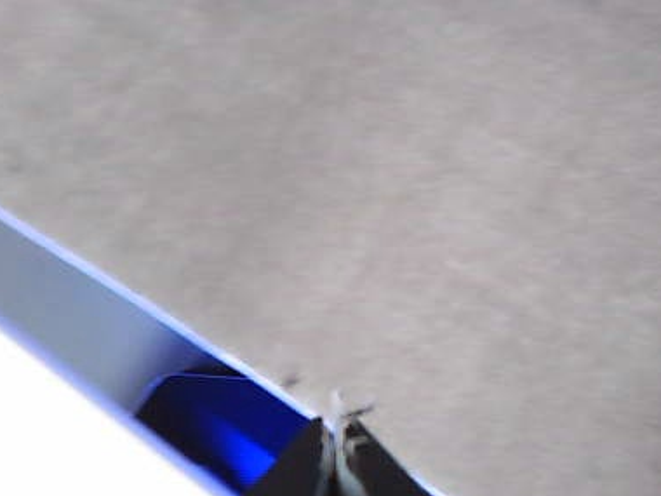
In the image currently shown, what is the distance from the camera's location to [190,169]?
0.361 metres

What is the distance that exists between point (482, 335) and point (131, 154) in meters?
0.183

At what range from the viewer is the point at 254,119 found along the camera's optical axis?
14.11 inches

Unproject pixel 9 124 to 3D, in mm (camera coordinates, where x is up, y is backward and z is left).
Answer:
(61, -392, 158)

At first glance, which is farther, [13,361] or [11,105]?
[11,105]

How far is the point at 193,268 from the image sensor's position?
0.349 metres

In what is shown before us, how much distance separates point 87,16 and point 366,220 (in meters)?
0.180

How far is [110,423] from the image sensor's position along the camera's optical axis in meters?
0.342

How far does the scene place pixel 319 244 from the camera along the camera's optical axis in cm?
33.6

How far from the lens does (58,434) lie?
0.347m

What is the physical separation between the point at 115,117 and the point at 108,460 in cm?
15.9

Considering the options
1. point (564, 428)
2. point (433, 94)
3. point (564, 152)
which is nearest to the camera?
point (564, 428)

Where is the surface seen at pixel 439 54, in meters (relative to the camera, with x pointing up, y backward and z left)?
(0.083, -0.342, -0.047)

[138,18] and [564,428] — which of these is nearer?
[564,428]

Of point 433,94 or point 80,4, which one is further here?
point 80,4

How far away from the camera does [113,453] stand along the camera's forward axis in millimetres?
338

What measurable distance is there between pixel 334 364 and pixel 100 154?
15.4 centimetres

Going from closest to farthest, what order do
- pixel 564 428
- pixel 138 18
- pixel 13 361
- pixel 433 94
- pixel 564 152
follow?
pixel 564 428, pixel 564 152, pixel 433 94, pixel 13 361, pixel 138 18

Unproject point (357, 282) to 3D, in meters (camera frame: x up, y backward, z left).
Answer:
(-0.015, -0.328, -0.011)

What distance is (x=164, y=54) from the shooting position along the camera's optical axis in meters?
0.379

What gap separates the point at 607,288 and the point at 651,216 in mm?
32

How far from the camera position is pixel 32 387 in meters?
0.355

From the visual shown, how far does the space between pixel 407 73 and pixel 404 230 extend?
7.0 cm
